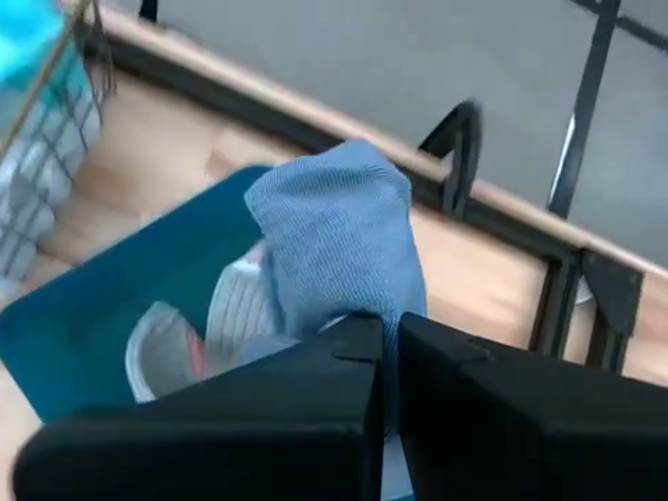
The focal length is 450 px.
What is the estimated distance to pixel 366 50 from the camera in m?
1.38

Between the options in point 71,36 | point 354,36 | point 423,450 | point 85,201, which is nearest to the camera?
point 423,450

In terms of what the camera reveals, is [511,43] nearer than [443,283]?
No

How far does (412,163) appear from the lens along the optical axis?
0.38 metres

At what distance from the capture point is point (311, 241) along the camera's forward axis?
117 mm

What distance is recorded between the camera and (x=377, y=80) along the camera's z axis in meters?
1.36

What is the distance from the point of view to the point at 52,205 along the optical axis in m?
0.30

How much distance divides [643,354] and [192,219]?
40.3cm

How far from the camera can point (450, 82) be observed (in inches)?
55.84

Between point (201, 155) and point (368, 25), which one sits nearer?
point (201, 155)

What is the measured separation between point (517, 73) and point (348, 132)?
4.441 ft

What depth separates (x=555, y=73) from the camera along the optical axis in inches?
60.03

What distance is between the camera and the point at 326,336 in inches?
3.19

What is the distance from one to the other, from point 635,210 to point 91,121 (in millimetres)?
1659

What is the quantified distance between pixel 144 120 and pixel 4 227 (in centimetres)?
14.3

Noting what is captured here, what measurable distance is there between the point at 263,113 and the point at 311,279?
11.11 inches

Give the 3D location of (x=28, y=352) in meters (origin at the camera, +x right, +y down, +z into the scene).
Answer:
(-0.198, 0.066, 0.291)

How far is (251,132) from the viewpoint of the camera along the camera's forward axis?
1.213 ft

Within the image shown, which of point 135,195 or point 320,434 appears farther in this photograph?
point 135,195

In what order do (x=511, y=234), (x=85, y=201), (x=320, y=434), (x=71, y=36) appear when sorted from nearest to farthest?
(x=320, y=434) → (x=71, y=36) → (x=85, y=201) → (x=511, y=234)

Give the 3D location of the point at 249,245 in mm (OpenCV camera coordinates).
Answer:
(-65, -4, 349)

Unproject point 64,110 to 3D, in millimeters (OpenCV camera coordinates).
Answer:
(-162, -84, 271)

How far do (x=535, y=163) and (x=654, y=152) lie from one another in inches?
20.06
